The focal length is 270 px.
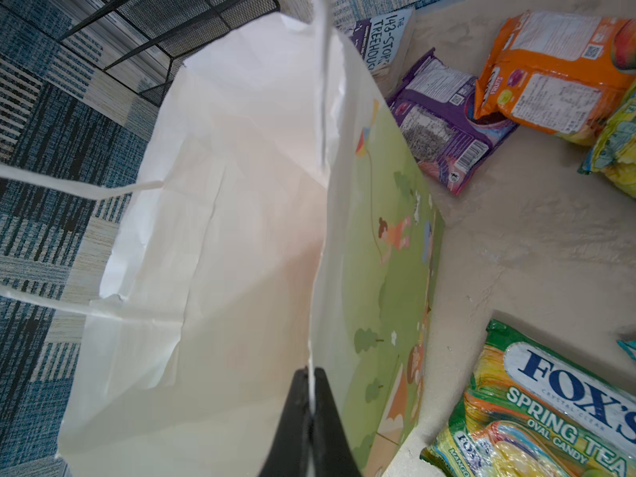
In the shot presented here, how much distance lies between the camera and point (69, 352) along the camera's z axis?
1.831 ft

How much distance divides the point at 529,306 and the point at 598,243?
79 millimetres

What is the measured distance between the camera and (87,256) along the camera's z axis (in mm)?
576

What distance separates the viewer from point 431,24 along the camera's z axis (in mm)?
400

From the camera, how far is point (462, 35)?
1.223ft

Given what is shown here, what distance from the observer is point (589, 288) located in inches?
9.80

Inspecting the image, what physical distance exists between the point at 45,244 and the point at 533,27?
836 millimetres

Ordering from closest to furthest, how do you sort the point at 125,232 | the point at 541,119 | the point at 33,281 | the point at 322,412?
the point at 322,412 → the point at 125,232 → the point at 541,119 → the point at 33,281

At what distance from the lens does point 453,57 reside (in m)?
0.37

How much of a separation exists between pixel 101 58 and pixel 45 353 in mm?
602

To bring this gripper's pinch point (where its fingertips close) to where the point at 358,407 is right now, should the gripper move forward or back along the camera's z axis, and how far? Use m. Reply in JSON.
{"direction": "forward", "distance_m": 0.036}

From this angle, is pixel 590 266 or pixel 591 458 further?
pixel 590 266

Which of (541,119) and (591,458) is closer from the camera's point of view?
(591,458)

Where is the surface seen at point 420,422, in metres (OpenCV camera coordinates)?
(0.105, 0.178, 0.282)

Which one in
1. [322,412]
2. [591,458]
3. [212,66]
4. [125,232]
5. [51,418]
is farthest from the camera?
[51,418]

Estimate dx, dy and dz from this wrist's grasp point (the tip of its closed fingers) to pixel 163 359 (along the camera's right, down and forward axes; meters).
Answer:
(-0.092, 0.021, 0.069)

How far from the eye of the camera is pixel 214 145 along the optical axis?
0.17 m

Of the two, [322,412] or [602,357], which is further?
[602,357]

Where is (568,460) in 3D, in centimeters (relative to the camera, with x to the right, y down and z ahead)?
(18.5, 15.3, 20.6)

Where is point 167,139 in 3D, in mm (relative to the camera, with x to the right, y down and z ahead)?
(-88, -54, 153)

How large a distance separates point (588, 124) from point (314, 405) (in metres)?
0.34

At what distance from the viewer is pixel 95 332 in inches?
5.58

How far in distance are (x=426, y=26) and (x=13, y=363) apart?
0.91 metres

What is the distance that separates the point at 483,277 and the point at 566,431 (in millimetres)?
126

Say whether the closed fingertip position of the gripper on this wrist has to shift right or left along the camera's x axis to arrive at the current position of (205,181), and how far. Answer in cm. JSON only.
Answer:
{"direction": "left", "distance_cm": 6.9}

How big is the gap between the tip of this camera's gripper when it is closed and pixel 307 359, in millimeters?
130

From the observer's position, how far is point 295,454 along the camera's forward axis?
6.1 centimetres
